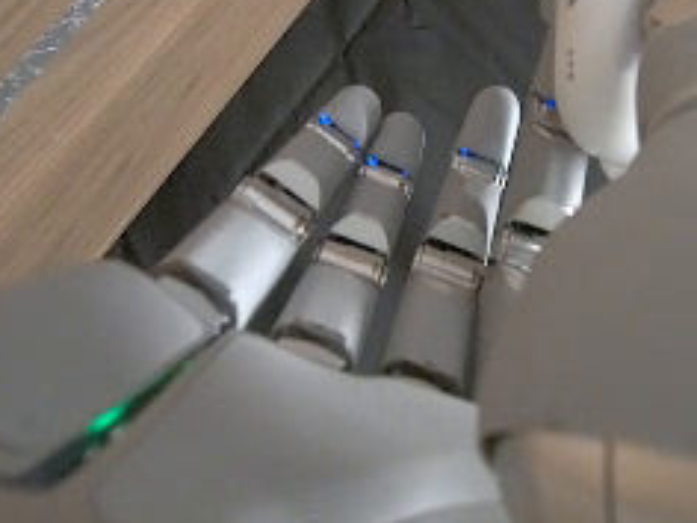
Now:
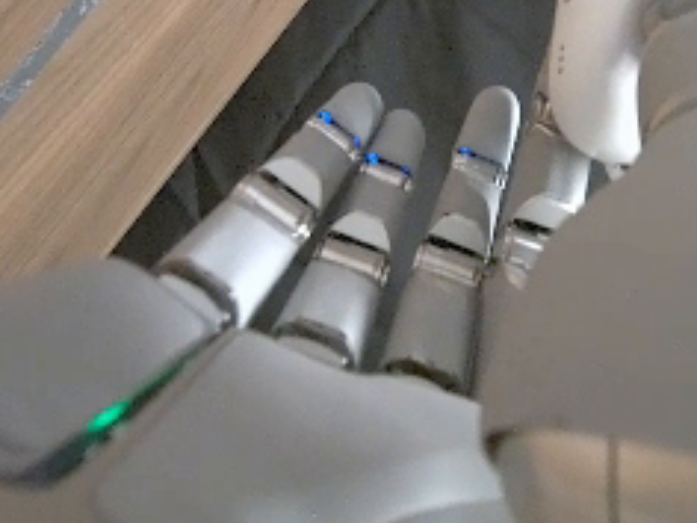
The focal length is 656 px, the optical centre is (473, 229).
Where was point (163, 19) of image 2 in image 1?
[87, 111]
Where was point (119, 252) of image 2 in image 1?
hidden
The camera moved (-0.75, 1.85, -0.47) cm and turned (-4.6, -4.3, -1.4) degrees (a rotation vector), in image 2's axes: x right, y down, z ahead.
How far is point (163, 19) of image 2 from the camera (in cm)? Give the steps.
Match in image 1: (87, 111)
Lens distortion: small, but non-square pixels can throw off triangulation
Depth by eye ~ 42.6 cm
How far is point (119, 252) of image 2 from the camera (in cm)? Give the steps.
Match in image 1: hidden, so can't triangulate
Depth by eye ~ 58.0 cm
